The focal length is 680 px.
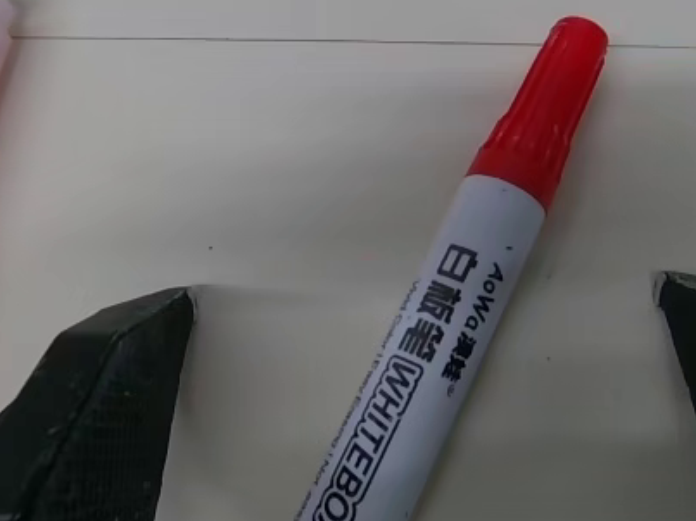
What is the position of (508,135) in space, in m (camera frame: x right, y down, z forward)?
(0.025, -0.020, 0.105)

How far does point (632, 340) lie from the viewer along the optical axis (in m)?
0.102

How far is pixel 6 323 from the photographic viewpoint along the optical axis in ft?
0.352

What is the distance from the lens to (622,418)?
9.9 cm

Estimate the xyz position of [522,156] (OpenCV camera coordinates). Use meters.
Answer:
(0.027, -0.016, 0.103)

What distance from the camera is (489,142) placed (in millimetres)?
107

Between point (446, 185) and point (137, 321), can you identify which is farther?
point (446, 185)

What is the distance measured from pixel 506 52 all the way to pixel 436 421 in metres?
0.065

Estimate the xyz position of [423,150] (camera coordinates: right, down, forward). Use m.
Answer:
(0.013, -0.018, 0.113)

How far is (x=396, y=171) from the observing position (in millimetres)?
112

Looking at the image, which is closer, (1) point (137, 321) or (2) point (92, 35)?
(1) point (137, 321)

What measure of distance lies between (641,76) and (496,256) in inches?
1.78

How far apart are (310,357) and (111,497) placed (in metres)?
0.039

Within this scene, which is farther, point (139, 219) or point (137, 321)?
point (139, 219)

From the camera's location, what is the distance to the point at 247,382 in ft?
0.339

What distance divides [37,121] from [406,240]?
0.068 metres

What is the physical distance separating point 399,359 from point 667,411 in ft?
0.132

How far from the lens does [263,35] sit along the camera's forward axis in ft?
0.401

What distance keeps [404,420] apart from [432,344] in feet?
0.036

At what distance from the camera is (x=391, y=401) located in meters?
0.095

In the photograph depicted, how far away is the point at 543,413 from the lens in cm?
10.0
